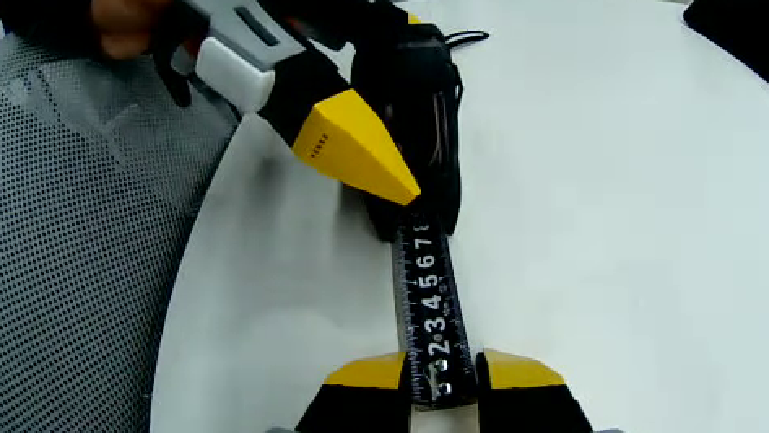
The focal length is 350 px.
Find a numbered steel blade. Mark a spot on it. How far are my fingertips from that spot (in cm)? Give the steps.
Where the fingertips would meet: at (443, 349), depth ≈ 12.5 cm
Numbered steel blade: at (423, 271), depth ≈ 13.8 cm
Forward = object depth - fingertip depth = 13.8 - 12.5 = 1.3 cm
Right of the fingertips ≈ -0.8 cm
Down from the fingertips ≈ -3.0 cm
Straight-line distance = √(forward² + right² + down²) = √(1.3² + (-0.8)² + (-3.0)²) = 3.4 cm
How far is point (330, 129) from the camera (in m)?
0.113
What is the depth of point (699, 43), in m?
0.327
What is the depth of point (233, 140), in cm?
24.7
